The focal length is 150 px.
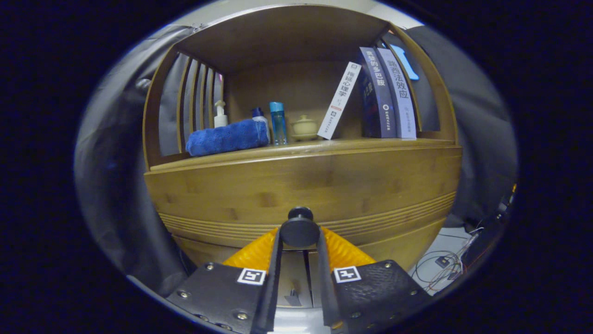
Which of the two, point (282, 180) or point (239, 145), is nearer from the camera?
point (282, 180)

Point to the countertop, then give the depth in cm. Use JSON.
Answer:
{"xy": [352, 144], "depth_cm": 15.2}

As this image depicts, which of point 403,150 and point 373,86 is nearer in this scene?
point 403,150

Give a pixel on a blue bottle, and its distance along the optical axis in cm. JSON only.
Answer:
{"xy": [277, 122], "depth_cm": 41.3}

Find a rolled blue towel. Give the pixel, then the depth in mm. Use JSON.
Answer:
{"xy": [228, 137], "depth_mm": 258}

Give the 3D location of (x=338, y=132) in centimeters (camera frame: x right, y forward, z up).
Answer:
(12.9, 48.9, 15.9)

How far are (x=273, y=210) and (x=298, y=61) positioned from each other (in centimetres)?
59.8

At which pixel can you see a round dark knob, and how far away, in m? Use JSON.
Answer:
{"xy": [299, 229], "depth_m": 0.124}

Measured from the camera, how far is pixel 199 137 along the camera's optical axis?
237mm

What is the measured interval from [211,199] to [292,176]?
0.356 feet

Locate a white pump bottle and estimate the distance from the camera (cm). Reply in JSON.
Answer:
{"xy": [220, 114], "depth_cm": 39.6}

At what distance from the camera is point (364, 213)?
0.519 feet

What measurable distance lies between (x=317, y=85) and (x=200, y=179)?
50.9 cm

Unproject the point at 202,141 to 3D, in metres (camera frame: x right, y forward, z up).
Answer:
(-0.185, 0.238, 0.069)

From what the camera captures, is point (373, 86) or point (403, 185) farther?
point (373, 86)

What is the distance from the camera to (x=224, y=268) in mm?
62

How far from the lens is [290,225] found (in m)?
0.125

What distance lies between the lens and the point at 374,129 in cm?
30.8

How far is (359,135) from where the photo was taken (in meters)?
0.485

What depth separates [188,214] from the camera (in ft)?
0.556

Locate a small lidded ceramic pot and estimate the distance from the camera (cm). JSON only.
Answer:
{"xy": [304, 127], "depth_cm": 38.5}

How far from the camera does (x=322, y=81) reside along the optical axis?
17.72 inches

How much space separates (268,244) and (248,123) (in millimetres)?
262
